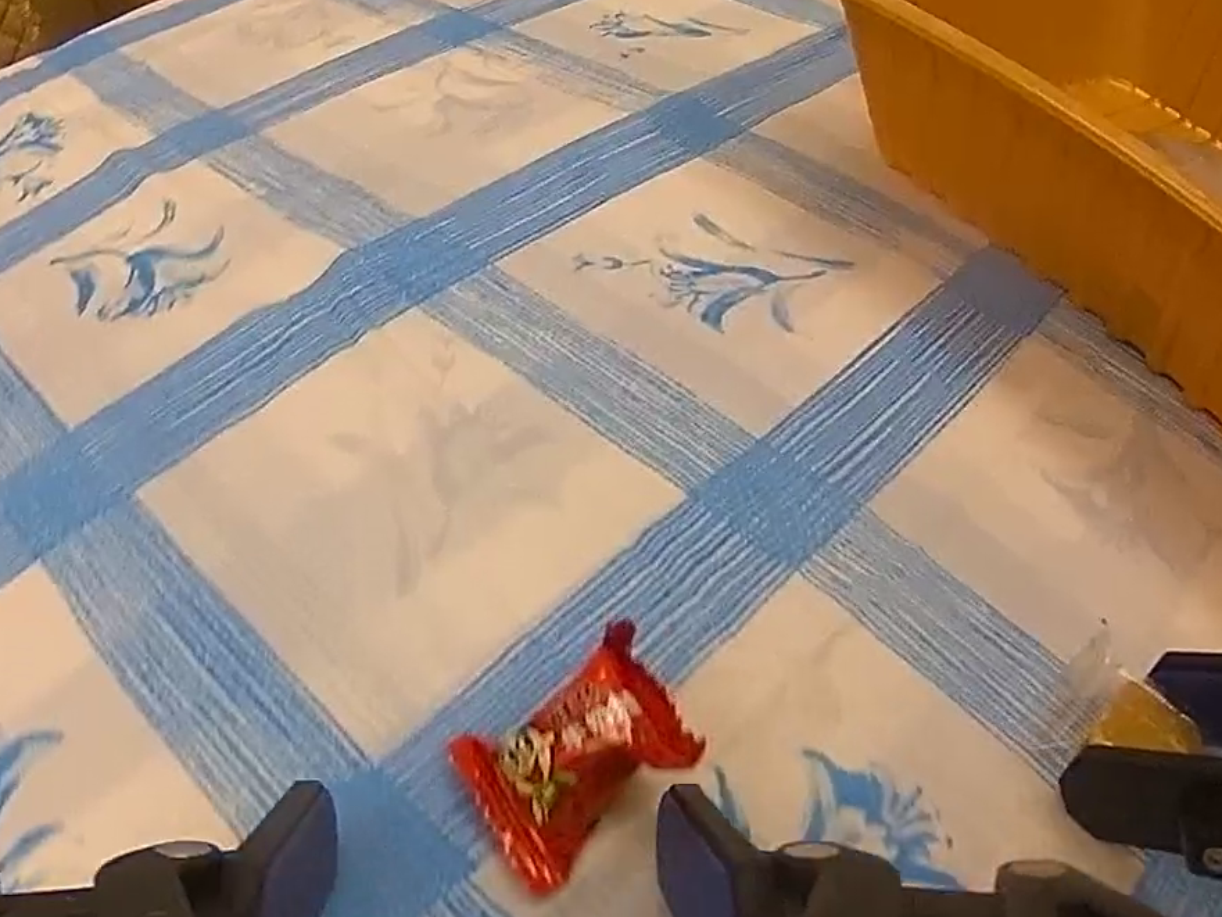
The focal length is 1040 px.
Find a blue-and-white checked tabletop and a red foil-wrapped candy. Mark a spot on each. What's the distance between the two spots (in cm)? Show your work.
Blue-and-white checked tabletop: at (273, 394), depth ≈ 24.0 cm
Red foil-wrapped candy: at (570, 760), depth ≈ 16.1 cm
Offset in the image plane ≈ 9.5 cm
Depth offset = 24.0 - 16.1 = 7.9 cm
Total distance = √(offset in the image plane² + depth offset²) = √(9.5² + 7.9²) = 12.4 cm
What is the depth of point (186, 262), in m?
0.276
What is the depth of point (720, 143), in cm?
30.0
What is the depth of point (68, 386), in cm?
24.8
